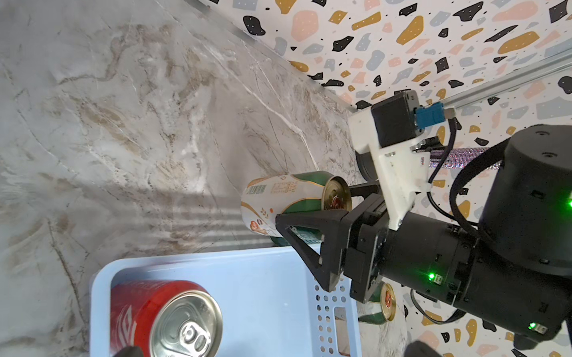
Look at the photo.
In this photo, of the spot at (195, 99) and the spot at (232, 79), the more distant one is the spot at (232, 79).
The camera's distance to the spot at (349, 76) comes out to 62.9 cm.
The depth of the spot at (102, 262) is 23.7 cm.
